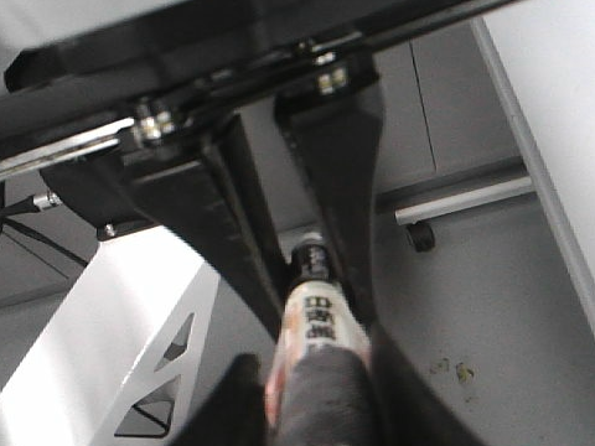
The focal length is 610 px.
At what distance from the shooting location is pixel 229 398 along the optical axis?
0.093m

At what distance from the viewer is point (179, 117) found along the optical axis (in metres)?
0.139

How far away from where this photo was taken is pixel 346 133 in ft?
0.469

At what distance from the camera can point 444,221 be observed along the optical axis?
1302 millimetres

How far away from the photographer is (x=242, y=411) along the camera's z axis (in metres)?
0.092

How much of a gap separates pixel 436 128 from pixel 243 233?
3.247 ft

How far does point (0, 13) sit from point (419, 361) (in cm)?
115.9

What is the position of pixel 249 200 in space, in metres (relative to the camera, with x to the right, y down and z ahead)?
(-0.012, -0.006, 0.158)

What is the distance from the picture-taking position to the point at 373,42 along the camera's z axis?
151 millimetres

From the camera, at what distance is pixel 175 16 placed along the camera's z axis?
118 mm

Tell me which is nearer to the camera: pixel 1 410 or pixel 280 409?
pixel 280 409

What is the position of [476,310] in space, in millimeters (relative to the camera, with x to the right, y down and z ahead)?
(348, 170, 1181)

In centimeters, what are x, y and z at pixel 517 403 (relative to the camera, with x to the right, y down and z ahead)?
(38.4, 31.5, 106.1)

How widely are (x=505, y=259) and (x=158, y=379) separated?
89.0 cm

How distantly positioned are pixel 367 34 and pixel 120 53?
5.9cm

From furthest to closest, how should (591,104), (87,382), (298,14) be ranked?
(87,382)
(591,104)
(298,14)

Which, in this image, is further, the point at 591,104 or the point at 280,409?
the point at 591,104

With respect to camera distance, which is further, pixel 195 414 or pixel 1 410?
pixel 1 410

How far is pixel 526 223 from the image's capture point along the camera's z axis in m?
1.249

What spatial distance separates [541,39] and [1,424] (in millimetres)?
557

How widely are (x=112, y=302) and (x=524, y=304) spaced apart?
0.890 meters

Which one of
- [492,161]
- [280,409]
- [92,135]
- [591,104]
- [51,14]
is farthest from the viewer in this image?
[492,161]

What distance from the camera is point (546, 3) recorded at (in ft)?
1.655
